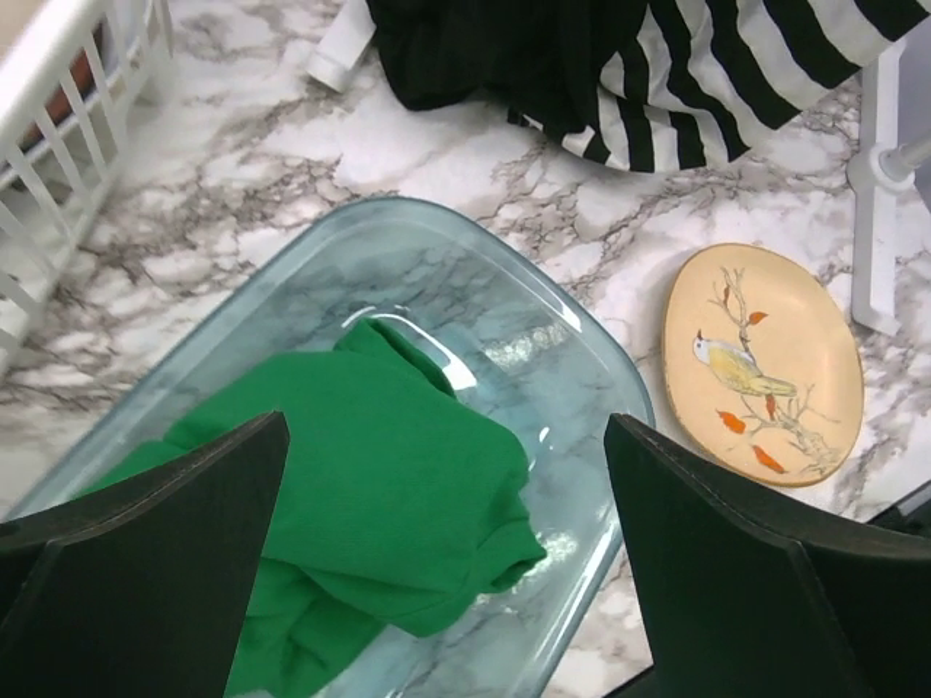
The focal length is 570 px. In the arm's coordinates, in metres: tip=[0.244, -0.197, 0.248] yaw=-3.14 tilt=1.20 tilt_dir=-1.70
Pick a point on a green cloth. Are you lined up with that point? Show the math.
Green cloth: pixel (399, 522)
Spot straight below the gripper: (371, 474)
Error right in the image ≈ 0.013 m
Error up in the image ≈ -0.022 m
Image right, in the arm's axes = (cos(yaw), sin(yaw)) = (cos(-3.14), sin(-3.14)) = (-1.000, -0.002)
Image up, in the arm's axes = (-sin(yaw), cos(yaw)) = (0.002, -1.000)
Move = error right × image right + error up × image up = 0.013 × (-1.000, -0.002) + (-0.022) × (0.002, -1.000) = (-0.013, 0.022) m
Goal = tip + move = (0.244, -0.197) + (-0.013, 0.022) = (0.231, -0.175) m
Length of the move = √((-0.013)² + 0.022²) = 0.026 m
Lined up (within 0.02 m)? 0.026 ≥ 0.02, so no
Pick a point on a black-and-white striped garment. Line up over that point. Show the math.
Black-and-white striped garment: pixel (713, 73)
Spot straight below the gripper: (371, 474)
Error right in the image ≈ 0.216 m
Error up in the image ≈ 0.273 m
Image right, in the arm's axes = (cos(yaw), sin(yaw)) = (cos(-3.14), sin(-3.14)) = (-1.000, -0.002)
Image up, in the arm's axes = (-sin(yaw), cos(yaw)) = (0.002, -1.000)
Move = error right × image right + error up × image up = 0.216 × (-1.000, -0.002) + 0.273 × (0.002, -1.000) = (-0.215, -0.273) m
Goal = tip + move = (0.244, -0.197) + (-0.215, -0.273) = (0.029, -0.470) m
Length of the move = √((-0.215)² + (-0.273)²) = 0.347 m
Lined up already (within 0.02 m)? 0.347 ≥ 0.02, so no
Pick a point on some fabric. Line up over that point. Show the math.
Fabric: pixel (645, 86)
Spot straight below the gripper: (371, 474)
Error right in the image ≈ 0.198 m
Error up in the image ≈ 0.300 m
Image right, in the arm's axes = (cos(yaw), sin(yaw)) = (cos(-3.14), sin(-3.14)) = (-1.000, -0.002)
Image up, in the arm's axes = (-sin(yaw), cos(yaw)) = (0.002, -1.000)
Move = error right × image right + error up × image up = 0.198 × (-1.000, -0.002) + 0.300 × (0.002, -1.000) = (-0.197, -0.300) m
Goal = tip + move = (0.244, -0.197) + (-0.197, -0.300) = (0.047, -0.497) m
Length of the move = √((-0.197)² + (-0.300)²) = 0.359 m
Lined up already (within 0.02 m)? 0.359 ≥ 0.02, so no
